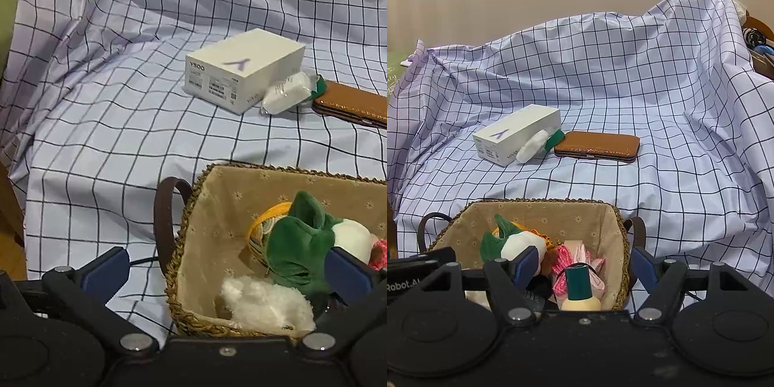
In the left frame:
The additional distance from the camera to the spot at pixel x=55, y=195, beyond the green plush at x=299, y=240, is 0.114 m.
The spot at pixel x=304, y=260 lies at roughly 0.212 m from the camera.
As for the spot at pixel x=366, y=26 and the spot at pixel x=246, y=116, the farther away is the spot at pixel x=366, y=26.
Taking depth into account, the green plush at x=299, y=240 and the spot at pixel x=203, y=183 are 0.102 m apart.
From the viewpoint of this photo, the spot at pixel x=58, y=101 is 0.398 m away.
